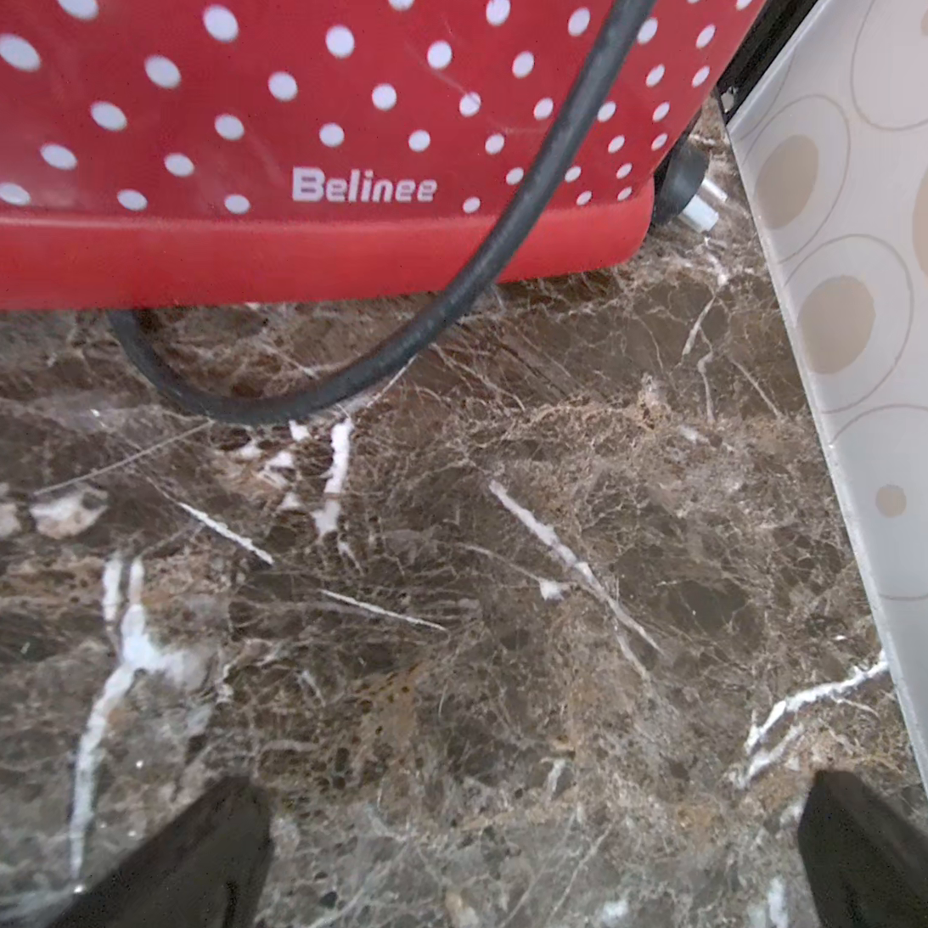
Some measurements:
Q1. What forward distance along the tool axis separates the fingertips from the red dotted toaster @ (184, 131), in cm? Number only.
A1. 9.5

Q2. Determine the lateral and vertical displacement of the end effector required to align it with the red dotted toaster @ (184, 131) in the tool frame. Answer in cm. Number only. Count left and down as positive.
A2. (8.7, -9.6)

